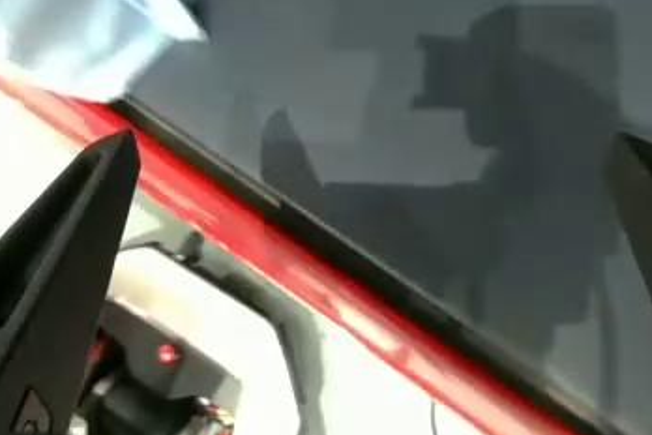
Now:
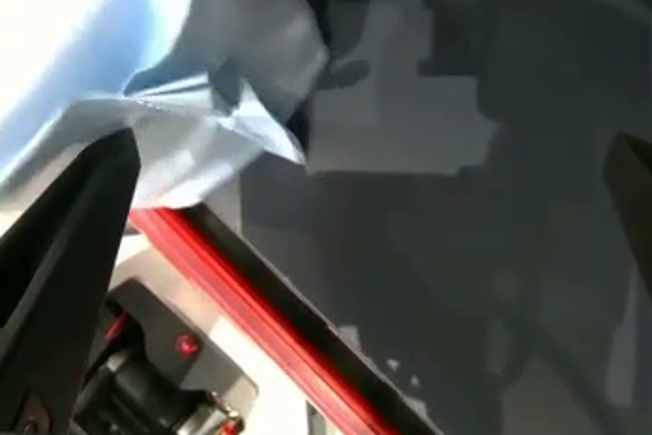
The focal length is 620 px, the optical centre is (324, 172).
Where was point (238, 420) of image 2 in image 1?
[232, 425]
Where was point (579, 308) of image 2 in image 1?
[364, 73]
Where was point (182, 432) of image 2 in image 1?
out of view
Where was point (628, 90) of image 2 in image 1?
out of view
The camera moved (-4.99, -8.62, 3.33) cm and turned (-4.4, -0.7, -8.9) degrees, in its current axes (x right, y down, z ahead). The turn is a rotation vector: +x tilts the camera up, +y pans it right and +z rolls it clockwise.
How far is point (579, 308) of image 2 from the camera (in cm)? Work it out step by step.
Same point in image 1: (364, 73)
Lens distortion: small
Corrected for the turn = (364, 73) rotated by (4.4, 0.7, 8.9) degrees = (391, 32)
Parallax in y = 32 - 308 = -276 px
Pixels from centre = 32 - 172 = -140 px
Depth = (focal length * move down - pixels from centre * move ahead) / parallax = (620 * (-8.62) - (-140) * 3.33) / (-276) = (-5344.4 - (-466.2)) / (-276) = -4878.2 / (-276) = 17.7 cm
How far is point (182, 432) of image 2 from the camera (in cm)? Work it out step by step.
Same point in image 1: out of view, so can't triangulate
Depth by eye ~ 87.5 cm
